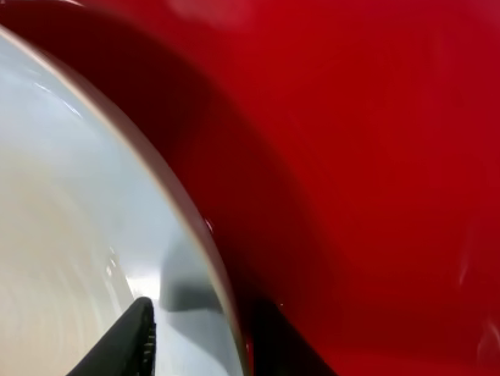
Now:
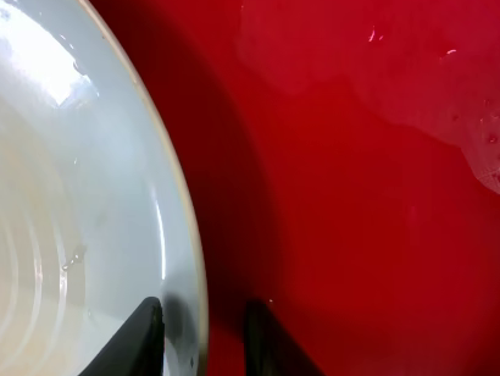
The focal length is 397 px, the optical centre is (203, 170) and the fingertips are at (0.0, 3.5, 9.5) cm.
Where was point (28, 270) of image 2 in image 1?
[77, 284]
